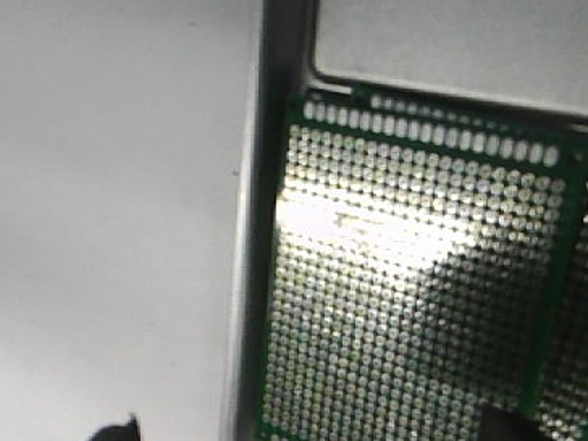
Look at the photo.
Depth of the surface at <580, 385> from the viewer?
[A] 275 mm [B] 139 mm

B

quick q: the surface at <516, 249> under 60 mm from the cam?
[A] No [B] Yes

A

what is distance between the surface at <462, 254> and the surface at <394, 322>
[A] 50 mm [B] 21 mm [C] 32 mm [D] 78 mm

B

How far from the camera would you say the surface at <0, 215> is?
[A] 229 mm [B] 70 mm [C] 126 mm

A

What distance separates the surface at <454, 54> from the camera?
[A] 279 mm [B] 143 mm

B

